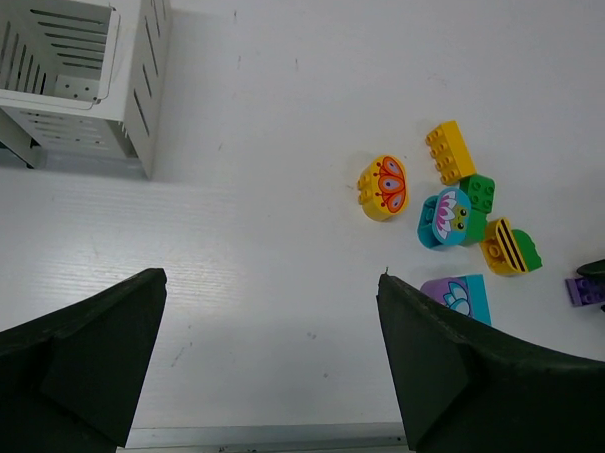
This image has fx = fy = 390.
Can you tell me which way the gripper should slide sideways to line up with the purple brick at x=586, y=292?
right
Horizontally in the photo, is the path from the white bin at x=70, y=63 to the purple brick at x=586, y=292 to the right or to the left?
right
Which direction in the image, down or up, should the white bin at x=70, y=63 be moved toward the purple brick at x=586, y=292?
down
